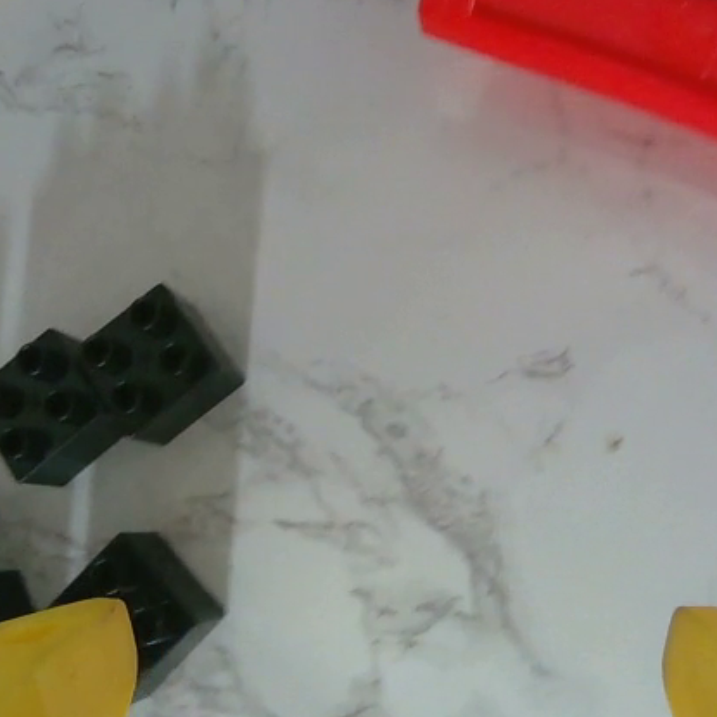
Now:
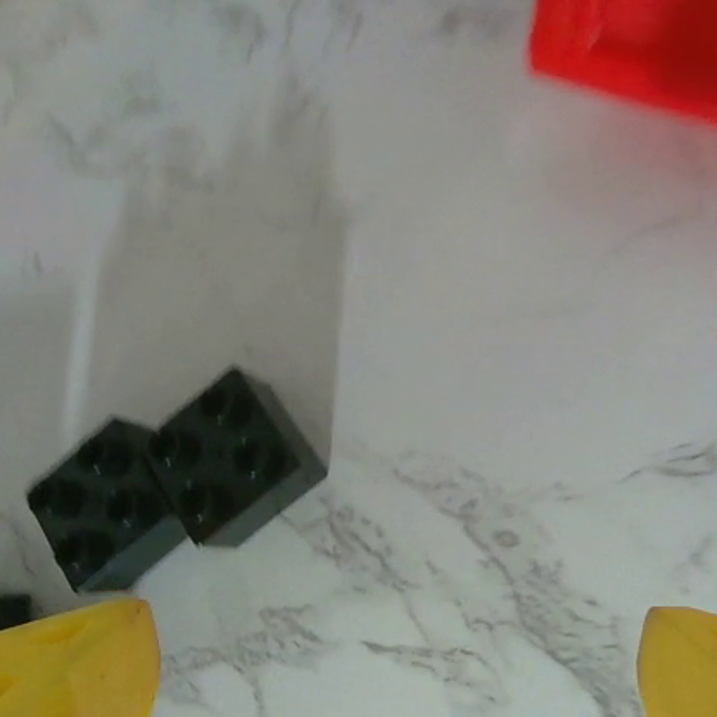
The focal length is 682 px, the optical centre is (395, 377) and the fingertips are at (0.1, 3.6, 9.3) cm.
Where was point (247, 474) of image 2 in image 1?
[173, 373]
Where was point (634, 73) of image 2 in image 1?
[506, 36]
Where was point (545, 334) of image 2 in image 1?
[433, 260]
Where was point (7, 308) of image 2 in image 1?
out of view
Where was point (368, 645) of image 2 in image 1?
[279, 523]
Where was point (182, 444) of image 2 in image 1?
[114, 351]
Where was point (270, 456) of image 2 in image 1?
[193, 360]
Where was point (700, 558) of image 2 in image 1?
[552, 442]
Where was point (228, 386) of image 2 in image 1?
[156, 300]
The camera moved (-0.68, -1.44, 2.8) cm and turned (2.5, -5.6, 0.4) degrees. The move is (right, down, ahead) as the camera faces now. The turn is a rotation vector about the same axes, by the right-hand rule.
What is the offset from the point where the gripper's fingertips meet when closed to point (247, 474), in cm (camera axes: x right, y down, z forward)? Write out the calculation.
Match in image 1: (173, 373)
Lens distortion: small
Without the rotation = (173, 373) rotated by (-2.5, 5.6, -0.4) degrees = (245, 404)
Shift in y = 404 − 474 = -70 px
Pixels from centre = 404 − 377 = 27 px
Depth = (focal length × move down − pixels from centre × move ahead) / shift = (682 × (-1.44) − 27 × 2.8) / (-70) = (-982.08 − 75.6) / (-70) = -1057.68 / (-70) = 15.1 cm
Right of the camera = (x − centre x) × depth / focal length = (247 − 395) × 15.1 / 682 = -3.3 cm
Down from the camera = (y − centre y) × depth / focal length = (474 − 377) × 15.1 / 682 = 2.1 cm
Offset = (right, down, depth) − fingertips = (-3.3, 2.1, 15.1) − (0.1, 3.6, 9.3) = (-3.4, -1.5, 5.8) cm
Between the fingers? no
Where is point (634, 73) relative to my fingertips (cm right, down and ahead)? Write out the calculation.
Match in image 1: (506, 36)
Lens distortion: small
Without the rotation = (506, 36) rotated by (-2.5, 5.6, -0.4) degrees = (570, 65)
Shift in x = 570 − 634 = -64 px
Pixels from centre = 570 − 395 = 175 px
Depth = (focal length × move right − pixels from centre × move ahead) / shift = (682 × (-0.68) − 175 × 2.8) / (-64) = (-463.76 − 490) / (-64) = -953.76 / (-64) = 14.9 cm
Right of the camera = (x − centre x) × depth / focal length = (634 − 395) × 14.9 / 682 = 5.2 cm
Down from the camera = (y − centre y) × depth / focal length = (73 − 377) × 14.9 / 682 = -6.6 cm
Offset = (right, down, depth) − fingertips = (5.2, -6.6, 14.9) − (0.1, 3.6, 9.3) = (5.1, -10.2, 5.6) cm
Between the fingers? no
